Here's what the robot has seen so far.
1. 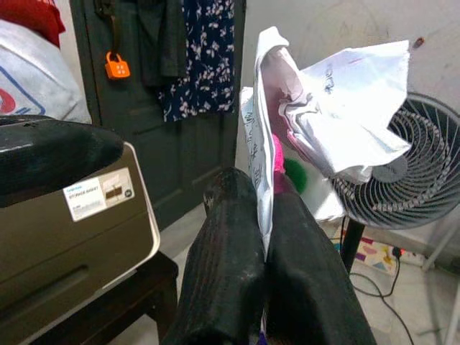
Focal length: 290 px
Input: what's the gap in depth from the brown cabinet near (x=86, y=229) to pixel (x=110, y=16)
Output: 43.9 cm
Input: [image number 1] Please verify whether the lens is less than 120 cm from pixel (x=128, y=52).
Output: yes
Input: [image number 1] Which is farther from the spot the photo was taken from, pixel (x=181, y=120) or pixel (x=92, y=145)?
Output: pixel (x=181, y=120)
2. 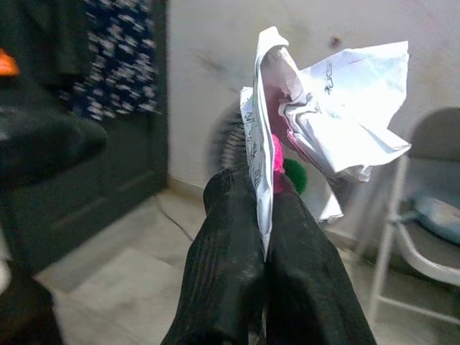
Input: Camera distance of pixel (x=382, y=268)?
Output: 89.1 cm
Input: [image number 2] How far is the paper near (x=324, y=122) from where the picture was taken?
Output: 10.5 cm
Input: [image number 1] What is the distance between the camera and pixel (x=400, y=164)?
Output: 52.3 cm
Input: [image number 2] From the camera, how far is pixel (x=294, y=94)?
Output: 10.8 cm
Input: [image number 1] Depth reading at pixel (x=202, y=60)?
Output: 116.6 cm
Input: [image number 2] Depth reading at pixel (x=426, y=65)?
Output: 96.4 cm
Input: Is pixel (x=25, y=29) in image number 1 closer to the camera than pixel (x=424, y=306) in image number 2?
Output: yes
